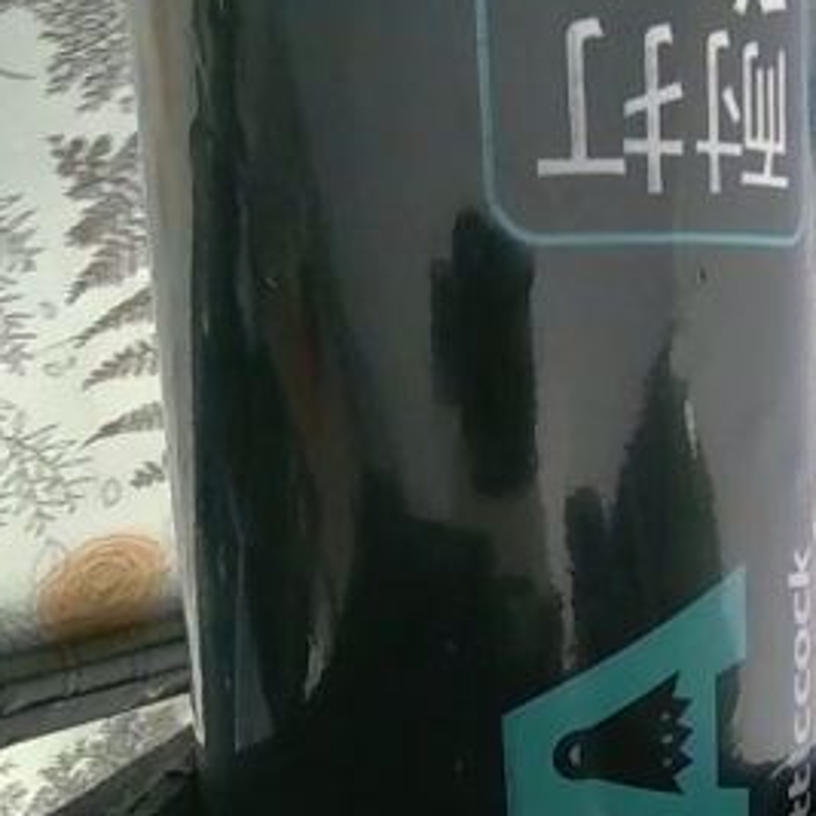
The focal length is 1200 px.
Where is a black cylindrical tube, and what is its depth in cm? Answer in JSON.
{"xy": [481, 105], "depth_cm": 8.9}
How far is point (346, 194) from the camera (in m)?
0.091
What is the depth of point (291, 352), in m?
0.095
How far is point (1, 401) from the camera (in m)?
0.282
